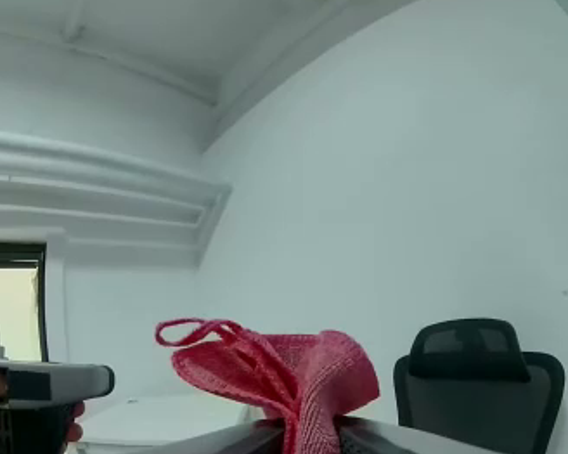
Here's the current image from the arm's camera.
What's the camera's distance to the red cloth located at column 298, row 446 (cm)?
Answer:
7
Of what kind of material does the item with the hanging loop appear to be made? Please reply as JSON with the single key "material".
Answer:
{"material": "fabric"}
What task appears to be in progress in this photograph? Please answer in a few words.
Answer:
Holding up a cloth
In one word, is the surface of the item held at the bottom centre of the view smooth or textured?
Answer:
Textured
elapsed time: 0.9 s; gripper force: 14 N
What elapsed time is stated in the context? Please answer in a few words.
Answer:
0.9 s
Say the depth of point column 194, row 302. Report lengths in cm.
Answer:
190
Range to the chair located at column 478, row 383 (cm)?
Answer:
54
